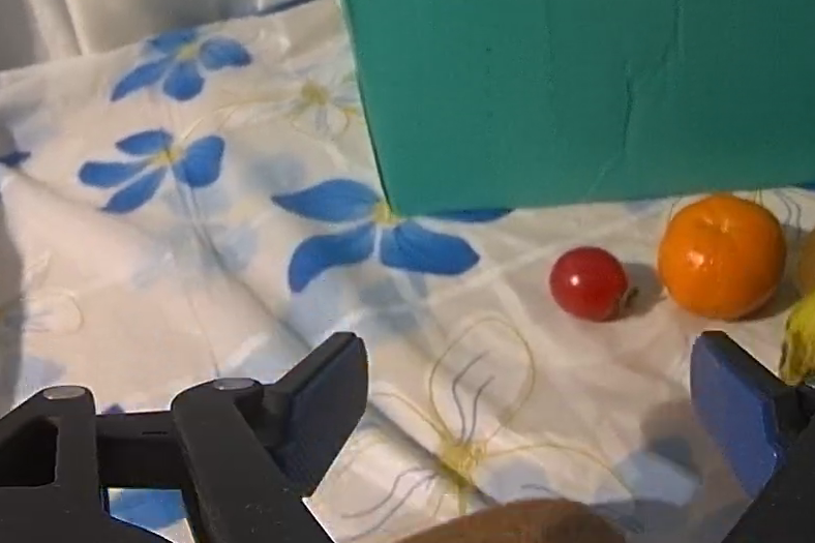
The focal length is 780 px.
Prompt: Check whether the small orange fruit at [721, 258] measures more than 60 millimeters from side to side.
Response: No.

Prompt: What's the minimum gripper opening that fits around the red cherry tomato (mm)? No need to be exact. Digits only.
Response: 28

Prompt: Kindly provide the distance between the small orange fruit at [721, 258] and the teal box at [624, 24]. (Unit: mm) No need to be exact. Digits only.
Response: 93

Prompt: I want to know how far the red cherry tomato is from the camera. (Unit: mm) No need to be exact. Digits only.
Response: 266

